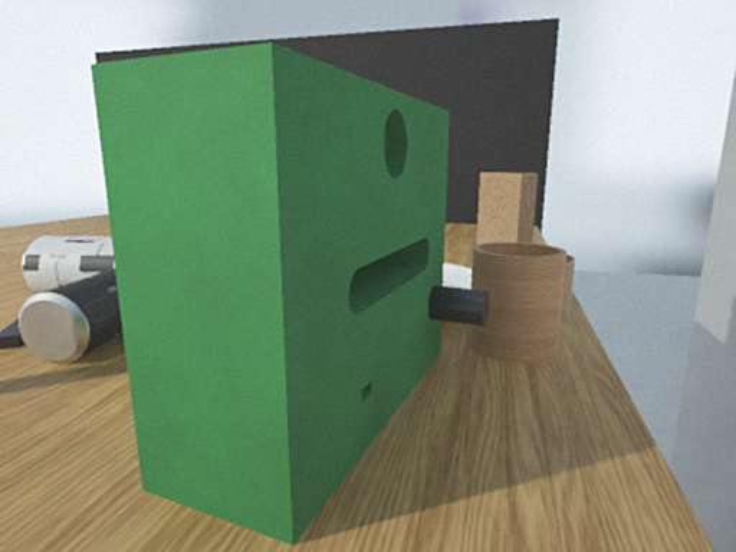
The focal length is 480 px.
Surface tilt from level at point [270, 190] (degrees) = 90
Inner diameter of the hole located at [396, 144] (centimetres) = 3.4
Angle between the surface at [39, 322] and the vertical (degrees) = 0
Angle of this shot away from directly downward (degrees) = 77
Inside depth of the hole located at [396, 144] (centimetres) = 1.1
